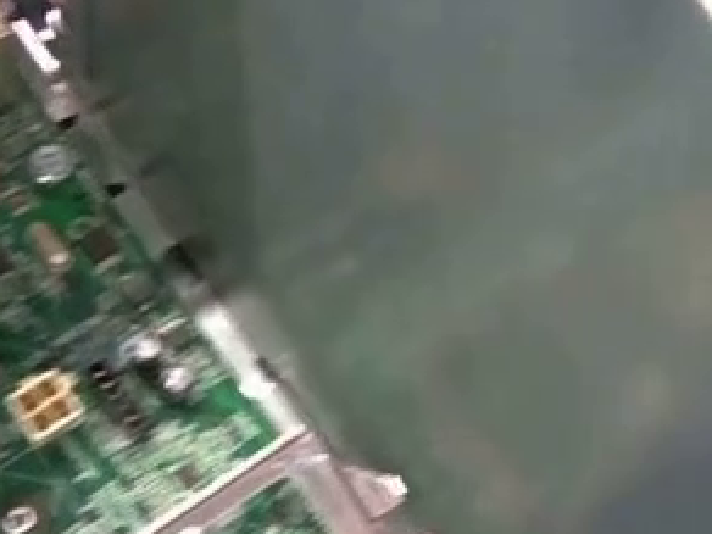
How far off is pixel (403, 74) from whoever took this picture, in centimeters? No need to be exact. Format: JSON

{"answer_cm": 10}

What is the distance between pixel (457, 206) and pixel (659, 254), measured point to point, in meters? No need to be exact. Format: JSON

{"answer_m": 0.03}

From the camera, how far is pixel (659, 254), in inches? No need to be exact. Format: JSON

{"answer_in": 3}

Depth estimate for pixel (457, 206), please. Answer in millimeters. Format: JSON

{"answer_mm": 107}

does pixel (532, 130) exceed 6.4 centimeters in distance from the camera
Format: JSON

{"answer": true}

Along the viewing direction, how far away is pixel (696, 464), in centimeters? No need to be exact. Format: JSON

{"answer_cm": 10}

